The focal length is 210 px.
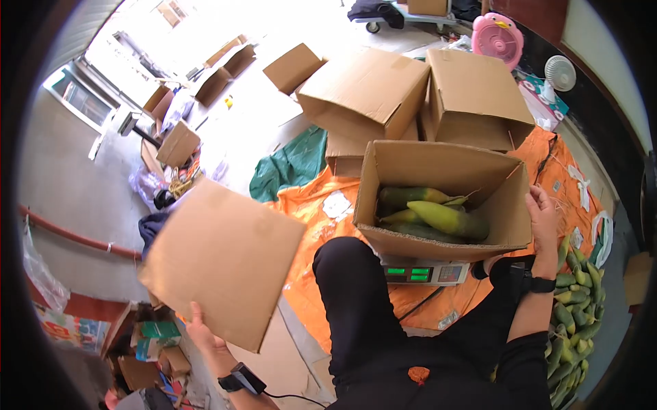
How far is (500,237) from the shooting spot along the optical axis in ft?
1.337

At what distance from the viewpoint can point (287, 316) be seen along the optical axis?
31.61 inches

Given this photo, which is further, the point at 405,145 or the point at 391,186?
the point at 391,186

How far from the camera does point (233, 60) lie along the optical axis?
1628 millimetres

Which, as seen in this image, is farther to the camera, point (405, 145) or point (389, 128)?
point (389, 128)

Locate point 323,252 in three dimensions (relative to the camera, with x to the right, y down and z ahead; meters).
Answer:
(-0.030, 0.097, 0.421)

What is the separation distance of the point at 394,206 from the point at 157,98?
8.994 feet

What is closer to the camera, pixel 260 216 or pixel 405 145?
pixel 405 145

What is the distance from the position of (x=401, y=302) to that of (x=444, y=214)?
1.415 ft

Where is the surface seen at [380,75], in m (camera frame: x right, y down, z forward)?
(0.137, -0.426, 0.592)

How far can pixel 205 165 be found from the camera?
118.0 cm

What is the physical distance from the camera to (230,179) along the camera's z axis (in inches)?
45.93

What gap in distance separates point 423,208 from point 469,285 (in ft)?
1.576

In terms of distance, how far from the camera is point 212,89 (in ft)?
5.318

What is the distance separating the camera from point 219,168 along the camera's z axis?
1.217 meters

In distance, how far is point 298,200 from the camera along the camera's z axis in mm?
952

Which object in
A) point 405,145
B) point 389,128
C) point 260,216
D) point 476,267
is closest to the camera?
point 405,145

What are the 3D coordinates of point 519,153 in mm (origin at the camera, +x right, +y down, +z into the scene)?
(954, -270, 783)

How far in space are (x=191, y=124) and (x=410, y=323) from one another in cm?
252.1

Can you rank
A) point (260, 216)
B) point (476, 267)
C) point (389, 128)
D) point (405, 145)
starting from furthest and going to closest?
point (476, 267) > point (389, 128) > point (260, 216) > point (405, 145)

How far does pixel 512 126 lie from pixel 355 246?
76.6cm

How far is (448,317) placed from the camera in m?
0.631

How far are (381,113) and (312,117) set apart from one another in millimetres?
362
